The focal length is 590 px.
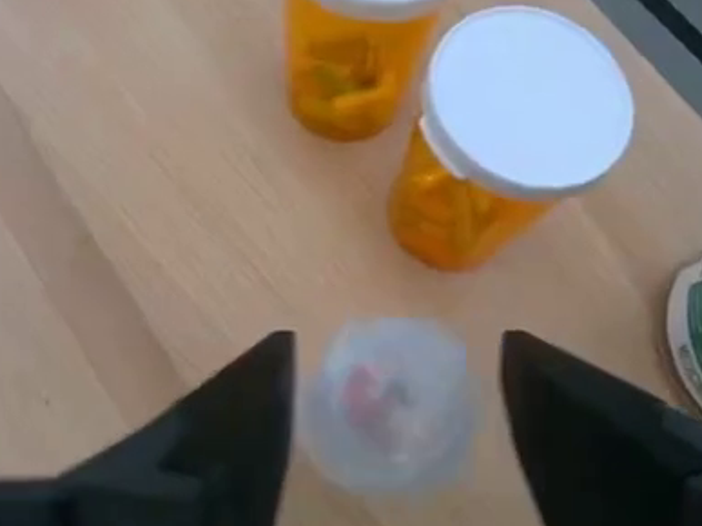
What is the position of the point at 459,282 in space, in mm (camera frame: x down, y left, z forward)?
(5, -31, 170)

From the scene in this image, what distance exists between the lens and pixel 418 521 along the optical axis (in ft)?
0.479

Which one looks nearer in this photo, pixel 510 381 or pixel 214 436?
pixel 214 436

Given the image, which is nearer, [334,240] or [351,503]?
[351,503]

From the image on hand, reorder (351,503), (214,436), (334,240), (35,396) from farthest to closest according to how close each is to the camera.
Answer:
(35,396) → (334,240) → (351,503) → (214,436)

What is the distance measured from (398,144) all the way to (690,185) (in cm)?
9.6

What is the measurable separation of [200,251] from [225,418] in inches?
3.63

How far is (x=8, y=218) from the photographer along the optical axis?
1.015ft

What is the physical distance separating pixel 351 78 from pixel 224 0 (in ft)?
0.216

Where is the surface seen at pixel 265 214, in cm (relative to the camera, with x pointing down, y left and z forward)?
(-1.3, 2.4, 16.6)

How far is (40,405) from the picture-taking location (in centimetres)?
28.1

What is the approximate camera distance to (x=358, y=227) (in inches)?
6.68

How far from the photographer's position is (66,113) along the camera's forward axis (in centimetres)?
16.7

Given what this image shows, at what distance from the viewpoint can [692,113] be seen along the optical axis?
19.9cm

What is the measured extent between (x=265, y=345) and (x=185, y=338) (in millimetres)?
57

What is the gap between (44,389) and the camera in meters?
0.284

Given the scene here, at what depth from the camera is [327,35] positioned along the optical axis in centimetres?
13.7

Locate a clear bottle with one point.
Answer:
(390, 401)
